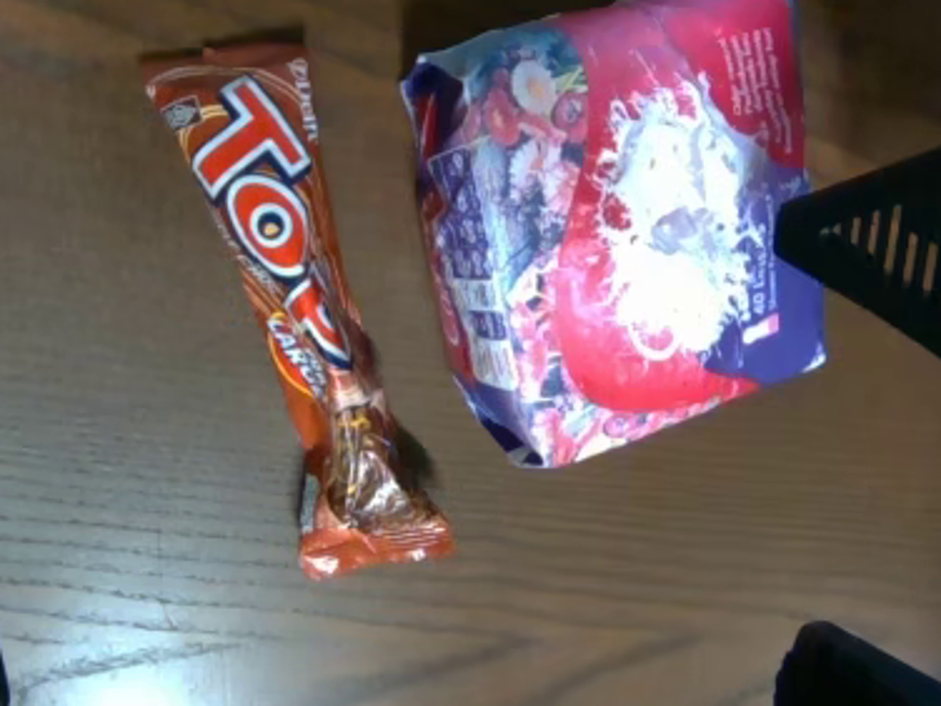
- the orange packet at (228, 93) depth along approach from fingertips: 17.6 cm
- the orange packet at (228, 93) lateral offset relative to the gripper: left: 4.6 cm
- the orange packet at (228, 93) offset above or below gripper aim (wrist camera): up: 4.3 cm
